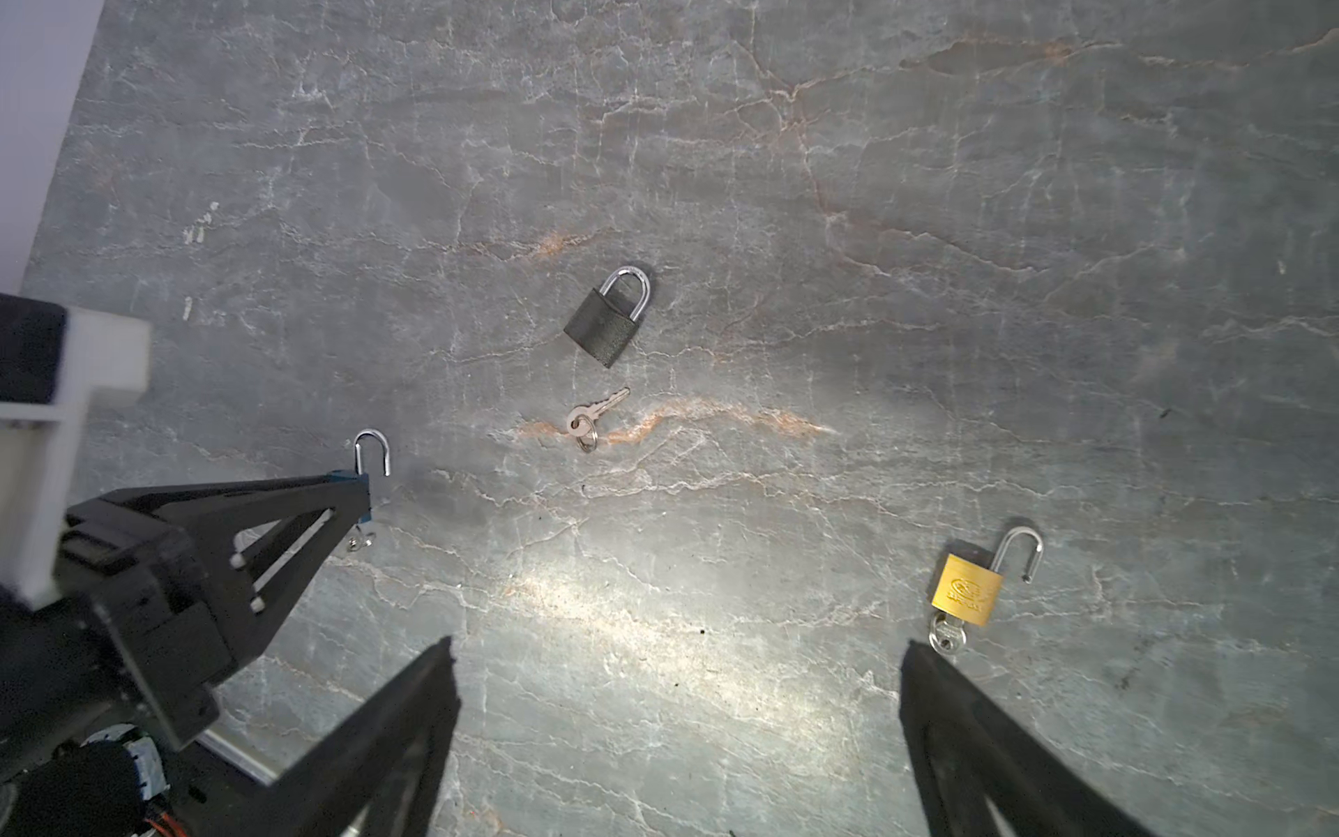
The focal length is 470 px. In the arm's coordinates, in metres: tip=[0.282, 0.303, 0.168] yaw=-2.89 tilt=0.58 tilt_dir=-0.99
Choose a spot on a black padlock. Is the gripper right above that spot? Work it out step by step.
Black padlock: pixel (602, 329)
Going straight down, the gripper lands at: (733, 529)
Offset right in the image ≈ -0.067 m
Offset up in the image ≈ 0.099 m
Image right, in the arm's axes = (cos(yaw), sin(yaw)) = (cos(-2.89), sin(-2.89)) = (-0.969, -0.249)
Image up, in the arm's axes = (-sin(yaw), cos(yaw)) = (0.249, -0.969)
Move = offset right · image right + offset up · image up = -0.067 · (-0.969, -0.249) + 0.099 · (0.249, -0.969) = (0.090, -0.079) m
Target = tip + move = (0.282, 0.303) + (0.090, -0.079) = (0.372, 0.224) m
Distance to move = √(0.090² + (-0.079)²) = 0.120 m
Lined up (within 0.02 m)? 0.120 ≥ 0.02, so no
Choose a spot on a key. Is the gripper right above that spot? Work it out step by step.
Key: pixel (583, 416)
Going straight down, the gripper lands at: (733, 529)
Offset right in the image ≈ -0.082 m
Offset up in the image ≈ 0.056 m
Image right, in the arm's axes = (cos(yaw), sin(yaw)) = (cos(-2.89), sin(-2.89)) = (-0.969, -0.249)
Image up, in the arm's axes = (-sin(yaw), cos(yaw)) = (0.249, -0.969)
Move = offset right · image right + offset up · image up = -0.082 · (-0.969, -0.249) + 0.056 · (0.249, -0.969) = (0.093, -0.034) m
Target = tip + move = (0.282, 0.303) + (0.093, -0.034) = (0.375, 0.269) m
Distance to move = √(0.093² + (-0.034)²) = 0.099 m
Lined up (within 0.02 m)? 0.099 ≥ 0.02, so no
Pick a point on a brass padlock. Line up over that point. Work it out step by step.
Brass padlock: pixel (969, 585)
Going straight down, the gripper lands at: (733, 529)
Offset right in the image ≈ 0.108 m
Offset up in the image ≈ -0.018 m
Image right, in the arm's axes = (cos(yaw), sin(yaw)) = (cos(-2.89), sin(-2.89)) = (-0.969, -0.249)
Image up, in the arm's axes = (-sin(yaw), cos(yaw)) = (0.249, -0.969)
Move = offset right · image right + offset up · image up = 0.108 · (-0.969, -0.249) + (-0.018) · (0.249, -0.969) = (-0.109, -0.009) m
Target = tip + move = (0.282, 0.303) + (-0.109, -0.009) = (0.173, 0.294) m
Distance to move = √((-0.109)² + (-0.009)²) = 0.109 m
Already lined up (within 0.02 m)? 0.109 ≥ 0.02, so no
